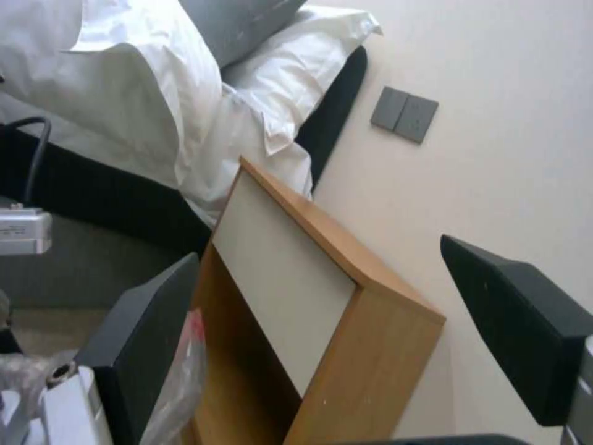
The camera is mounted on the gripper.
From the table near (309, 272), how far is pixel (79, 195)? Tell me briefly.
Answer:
Approximately 475mm.
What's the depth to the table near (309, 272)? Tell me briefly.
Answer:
Around 466mm.
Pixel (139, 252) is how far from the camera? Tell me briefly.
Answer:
Depth: 749mm.
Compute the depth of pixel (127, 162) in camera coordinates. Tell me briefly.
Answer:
I'd estimate 575mm.
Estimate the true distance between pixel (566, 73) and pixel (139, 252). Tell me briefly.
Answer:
970mm or so.
